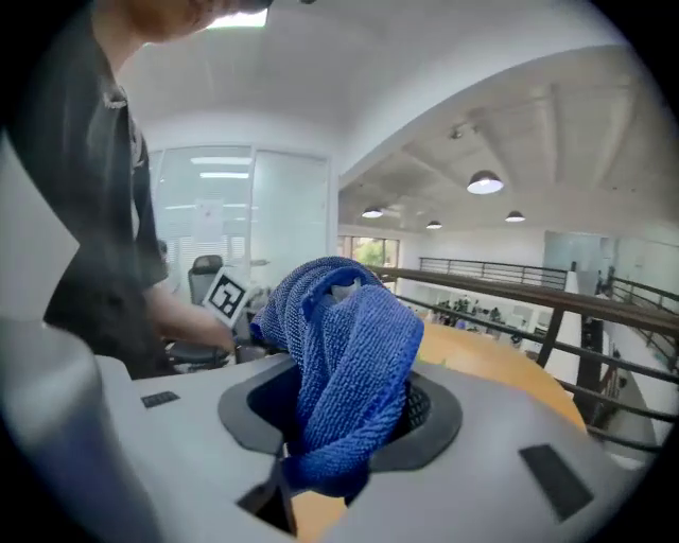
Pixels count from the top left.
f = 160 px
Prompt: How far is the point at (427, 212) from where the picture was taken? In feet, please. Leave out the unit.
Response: 17.8

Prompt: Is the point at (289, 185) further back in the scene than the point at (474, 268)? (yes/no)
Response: no

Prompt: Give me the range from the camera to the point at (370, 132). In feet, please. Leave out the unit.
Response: 4.4

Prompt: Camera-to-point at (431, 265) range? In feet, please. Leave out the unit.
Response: 21.6

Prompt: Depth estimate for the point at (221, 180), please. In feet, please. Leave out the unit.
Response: 4.4

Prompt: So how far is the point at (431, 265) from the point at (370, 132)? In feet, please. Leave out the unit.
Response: 21.4

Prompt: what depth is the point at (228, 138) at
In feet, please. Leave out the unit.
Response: 4.2

